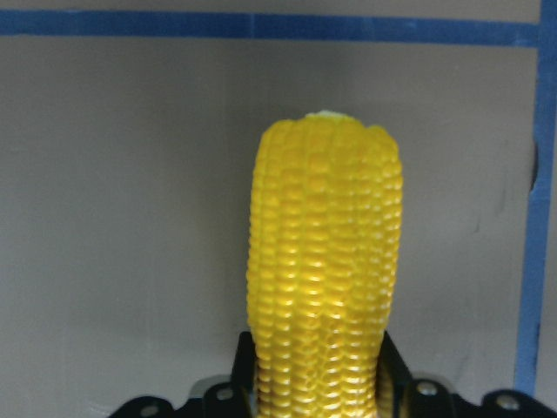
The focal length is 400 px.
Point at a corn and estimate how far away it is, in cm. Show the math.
Pixel: (327, 187)
Endpoints: (248, 262), (395, 270)
Apparent size = √((395 − 248)² + (270 − 262)²) = 147 px
Real size ≈ 4.9 cm
Depth = focal length × real size / apparent size = 400 × 4.9 / 147 = 13.3 cm
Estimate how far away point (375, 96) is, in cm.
16.2
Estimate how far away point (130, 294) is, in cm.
16.4
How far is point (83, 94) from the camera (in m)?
0.157
